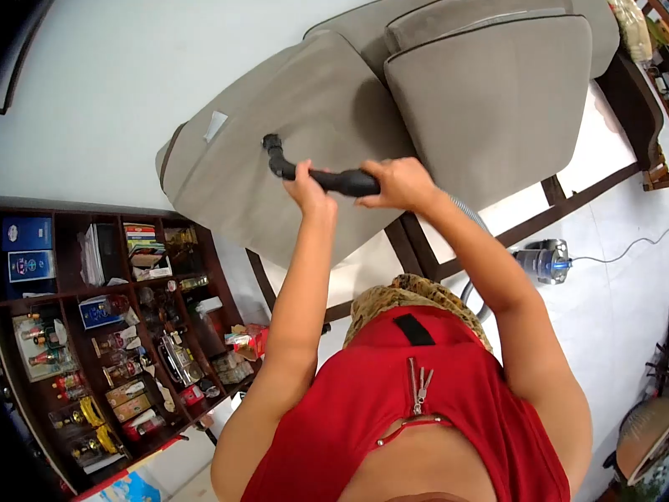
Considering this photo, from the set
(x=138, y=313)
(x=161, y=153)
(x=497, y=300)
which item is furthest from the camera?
(x=138, y=313)

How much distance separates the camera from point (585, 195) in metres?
0.791

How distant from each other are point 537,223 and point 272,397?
1.281m

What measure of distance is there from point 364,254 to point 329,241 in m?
0.729

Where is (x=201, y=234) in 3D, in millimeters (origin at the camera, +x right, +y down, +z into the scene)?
(-993, -110, 1719)

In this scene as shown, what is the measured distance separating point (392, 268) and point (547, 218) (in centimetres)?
82.5

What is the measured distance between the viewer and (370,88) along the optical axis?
0.583m

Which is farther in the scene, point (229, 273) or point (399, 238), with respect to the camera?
point (229, 273)

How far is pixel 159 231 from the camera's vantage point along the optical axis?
1303mm

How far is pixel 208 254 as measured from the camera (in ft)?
5.640

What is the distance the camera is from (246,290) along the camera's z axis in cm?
158.5

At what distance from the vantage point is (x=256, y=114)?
0.591 m

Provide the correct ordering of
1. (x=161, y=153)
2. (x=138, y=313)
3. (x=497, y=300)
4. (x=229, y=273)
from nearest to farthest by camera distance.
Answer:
(x=497, y=300) < (x=161, y=153) < (x=138, y=313) < (x=229, y=273)

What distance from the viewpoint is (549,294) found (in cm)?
126.2

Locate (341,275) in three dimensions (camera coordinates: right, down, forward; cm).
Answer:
(3.2, 11.1, 115.7)

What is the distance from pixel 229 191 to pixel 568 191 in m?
1.469

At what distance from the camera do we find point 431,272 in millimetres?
1065

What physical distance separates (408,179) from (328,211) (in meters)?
0.138

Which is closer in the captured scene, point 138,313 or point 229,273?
point 138,313

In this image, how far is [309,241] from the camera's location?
40.5cm

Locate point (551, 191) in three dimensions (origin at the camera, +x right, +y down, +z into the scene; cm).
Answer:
(102.6, -27.2, 87.1)

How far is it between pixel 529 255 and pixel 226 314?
1.857 m

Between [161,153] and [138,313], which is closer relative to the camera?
[161,153]
